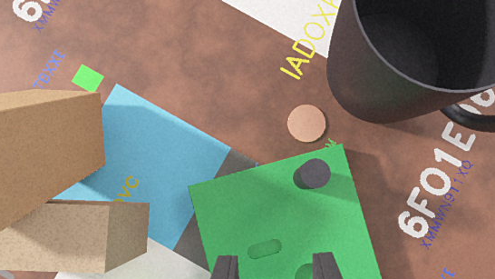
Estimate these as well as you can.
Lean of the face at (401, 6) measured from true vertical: 6°
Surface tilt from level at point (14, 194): 90°
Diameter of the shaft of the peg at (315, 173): 1.5 centimetres
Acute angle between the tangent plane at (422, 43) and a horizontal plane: 0°
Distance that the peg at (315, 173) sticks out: 5.3 centimetres
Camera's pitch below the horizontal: 81°
